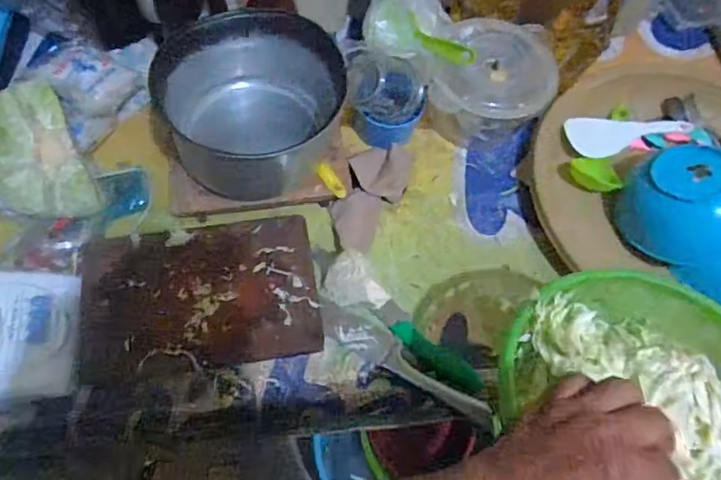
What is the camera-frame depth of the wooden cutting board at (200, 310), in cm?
63.6
